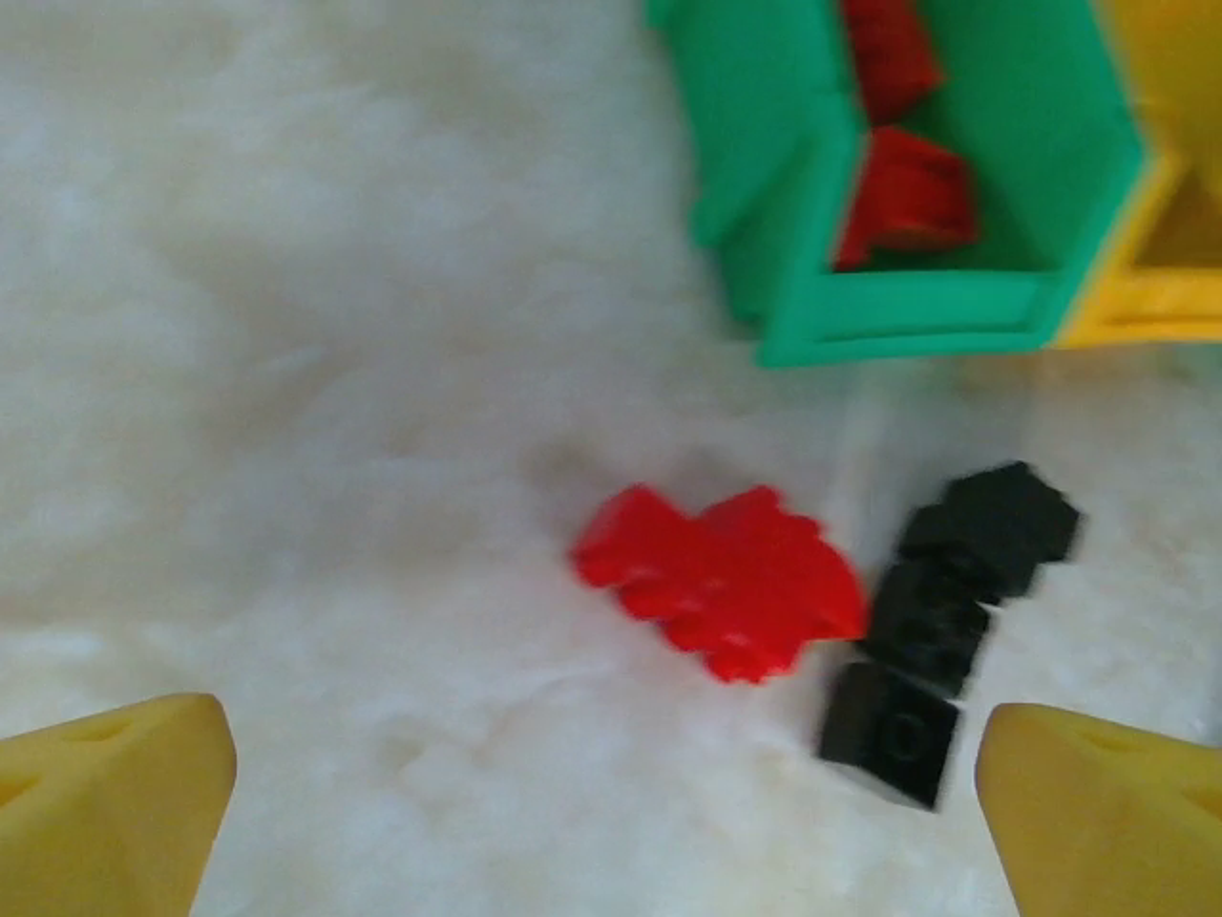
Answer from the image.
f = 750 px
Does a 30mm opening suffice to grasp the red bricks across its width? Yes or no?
no

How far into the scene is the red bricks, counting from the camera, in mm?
approx. 199mm

